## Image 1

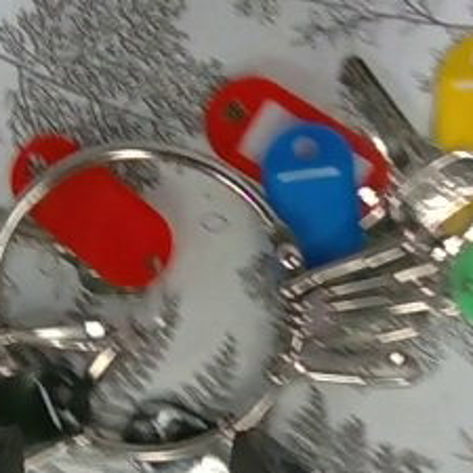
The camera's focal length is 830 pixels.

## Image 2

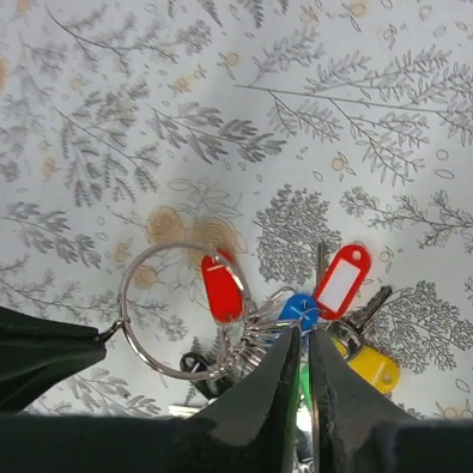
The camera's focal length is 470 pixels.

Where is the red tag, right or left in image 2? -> Right.
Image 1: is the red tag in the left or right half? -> Left.
